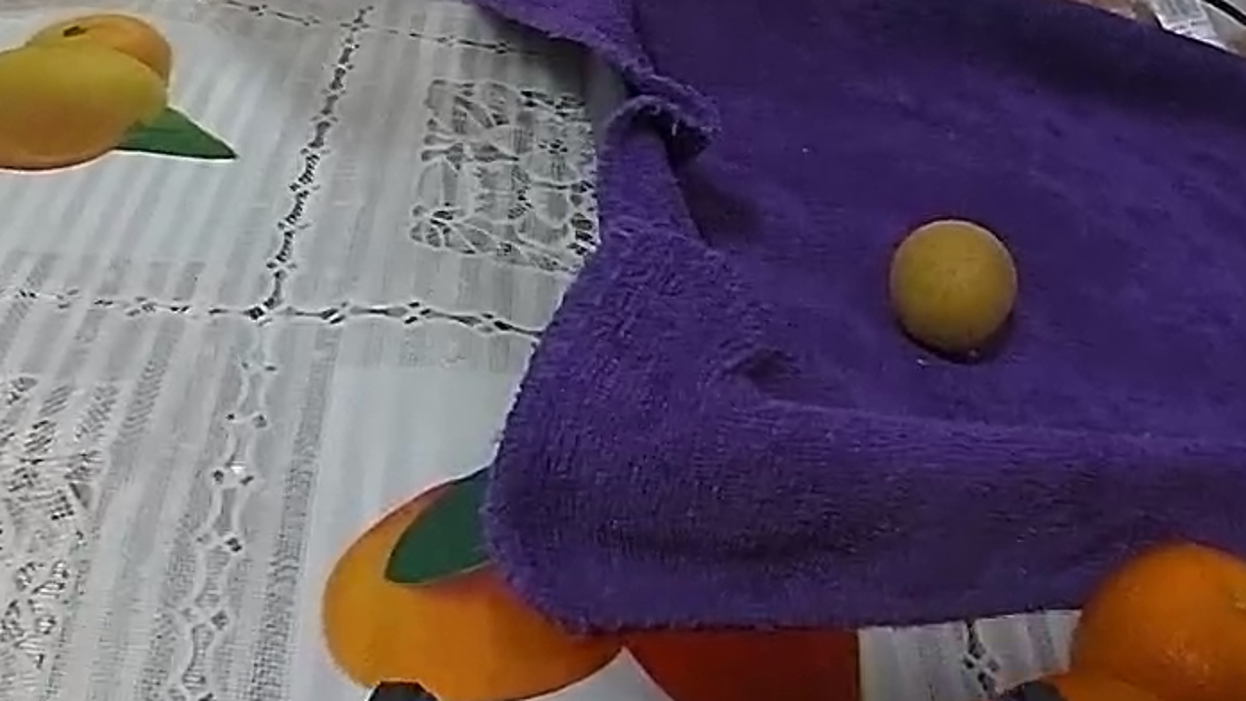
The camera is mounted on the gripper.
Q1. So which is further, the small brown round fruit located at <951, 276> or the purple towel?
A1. small brown round fruit

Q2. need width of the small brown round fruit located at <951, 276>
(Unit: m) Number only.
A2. 0.026

